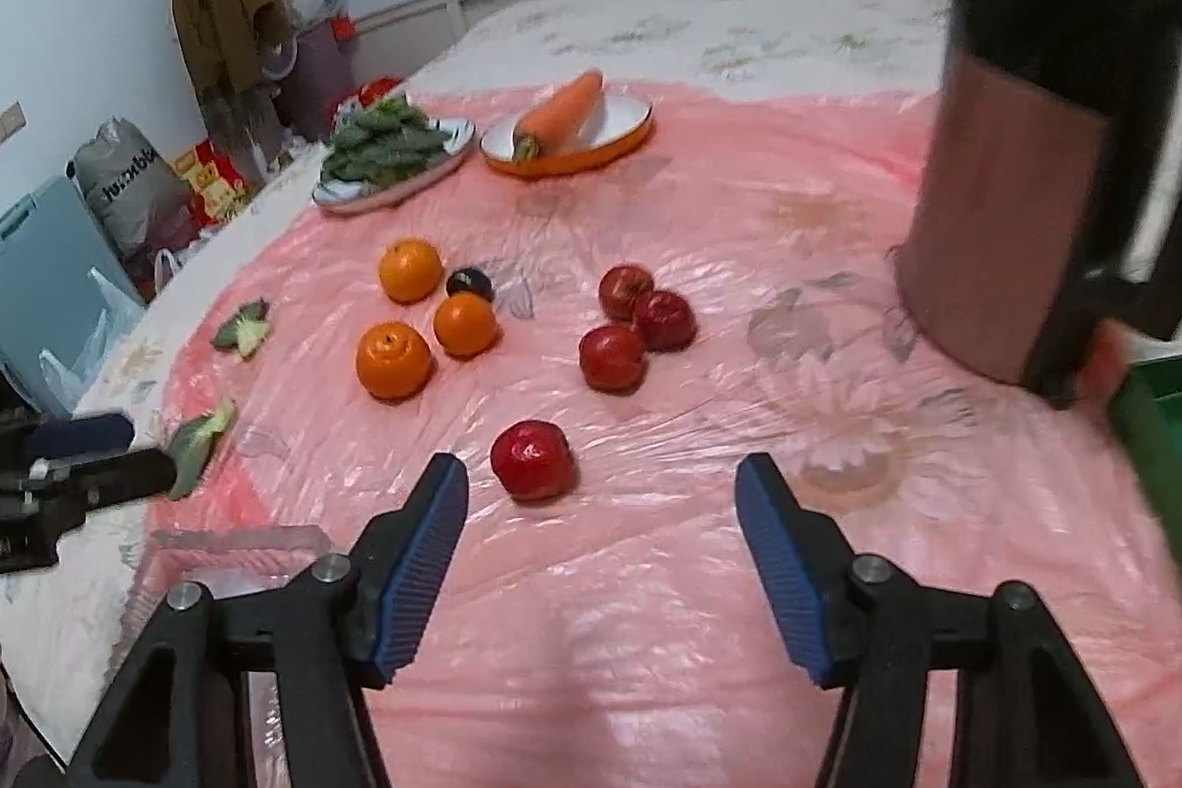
> From the camera's view, which side of the small red apple at 662,316 should you push, left or right, to slide it away from the round orange citrus fruit at 390,360?
left
> Would nudging the small red apple at 662,316 leftward in the camera's view give it more room from the round orange citrus fruit at 390,360?
no
